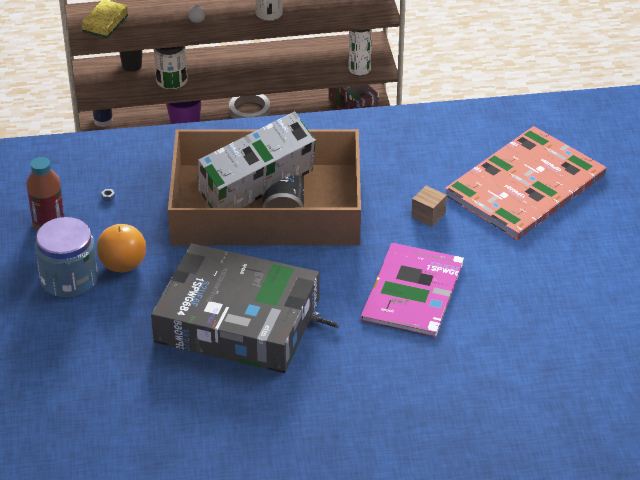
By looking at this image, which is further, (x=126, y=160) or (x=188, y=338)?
(x=126, y=160)

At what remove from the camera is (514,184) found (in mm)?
2789

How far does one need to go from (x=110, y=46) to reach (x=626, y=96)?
4.459 ft

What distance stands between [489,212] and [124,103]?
1.465m

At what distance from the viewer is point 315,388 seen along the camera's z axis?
2.478 m

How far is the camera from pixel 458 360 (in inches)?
99.17

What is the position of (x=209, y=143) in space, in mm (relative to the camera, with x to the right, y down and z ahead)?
(-182, -159, 2815)

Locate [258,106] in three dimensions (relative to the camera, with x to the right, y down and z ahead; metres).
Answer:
(-0.152, -0.330, 4.229)

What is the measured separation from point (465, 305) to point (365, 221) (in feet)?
0.798

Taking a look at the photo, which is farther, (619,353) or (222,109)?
(222,109)

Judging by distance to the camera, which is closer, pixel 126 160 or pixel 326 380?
pixel 326 380

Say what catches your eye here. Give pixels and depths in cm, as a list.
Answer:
- book (412, 290): 261.3 cm
- box (236, 307): 251.7 cm

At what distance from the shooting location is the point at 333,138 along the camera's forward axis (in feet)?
9.212

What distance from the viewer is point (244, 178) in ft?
8.660

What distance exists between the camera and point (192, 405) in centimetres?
245.4

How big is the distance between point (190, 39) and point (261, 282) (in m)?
1.453

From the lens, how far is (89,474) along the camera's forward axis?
2360mm

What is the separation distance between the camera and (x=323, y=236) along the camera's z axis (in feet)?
8.830
